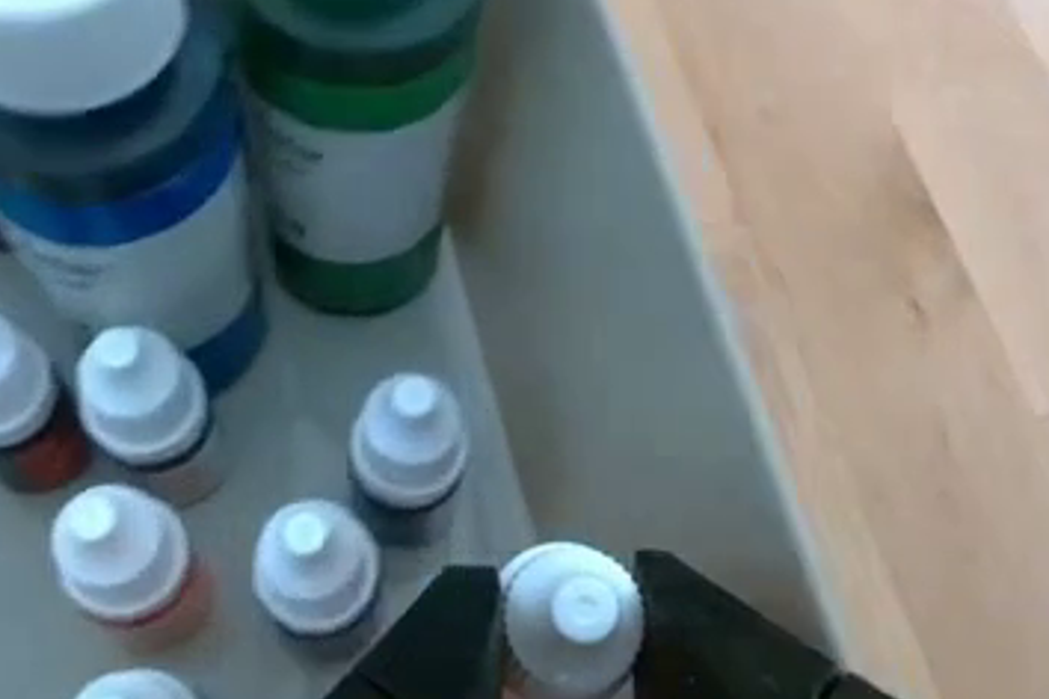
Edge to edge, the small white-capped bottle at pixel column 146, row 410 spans 17 mm.
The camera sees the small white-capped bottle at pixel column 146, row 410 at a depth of 133 mm.
